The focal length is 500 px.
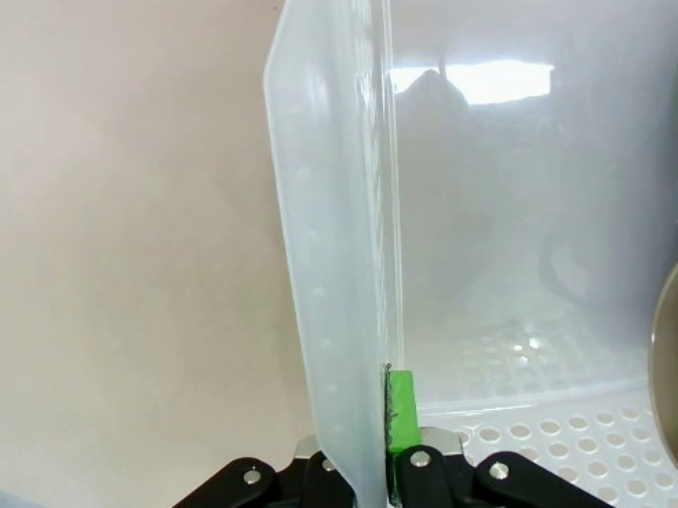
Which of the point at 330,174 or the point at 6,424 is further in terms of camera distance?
the point at 6,424

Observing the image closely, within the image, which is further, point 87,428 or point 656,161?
point 87,428

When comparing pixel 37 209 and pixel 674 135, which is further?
pixel 37 209

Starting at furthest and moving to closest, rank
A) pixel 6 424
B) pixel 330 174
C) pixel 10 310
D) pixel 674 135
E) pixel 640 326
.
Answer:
1. pixel 6 424
2. pixel 10 310
3. pixel 640 326
4. pixel 674 135
5. pixel 330 174

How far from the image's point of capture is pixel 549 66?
15.1cm

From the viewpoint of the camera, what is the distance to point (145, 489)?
27.9 centimetres

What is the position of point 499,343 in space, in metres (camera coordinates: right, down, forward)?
(0.067, 0.038, 0.199)

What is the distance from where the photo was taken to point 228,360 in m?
0.222

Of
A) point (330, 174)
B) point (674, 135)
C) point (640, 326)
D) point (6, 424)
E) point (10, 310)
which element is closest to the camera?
point (330, 174)

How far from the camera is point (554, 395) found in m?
0.209

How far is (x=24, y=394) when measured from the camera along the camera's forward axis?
0.262 m

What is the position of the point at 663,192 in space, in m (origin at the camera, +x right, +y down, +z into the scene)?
(0.124, -0.024, 0.162)

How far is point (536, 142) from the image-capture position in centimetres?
16.3

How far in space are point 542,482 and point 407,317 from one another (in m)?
0.117

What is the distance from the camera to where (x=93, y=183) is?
0.194 m

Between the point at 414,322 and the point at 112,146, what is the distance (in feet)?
0.467

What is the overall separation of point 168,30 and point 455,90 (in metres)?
0.105

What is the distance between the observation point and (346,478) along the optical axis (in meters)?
0.092

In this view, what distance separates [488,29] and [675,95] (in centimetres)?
7.5

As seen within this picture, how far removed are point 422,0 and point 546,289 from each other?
0.389ft

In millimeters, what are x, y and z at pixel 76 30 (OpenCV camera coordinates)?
(-106, -88, 166)

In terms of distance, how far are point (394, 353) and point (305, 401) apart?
0.170 feet

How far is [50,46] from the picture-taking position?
0.170m
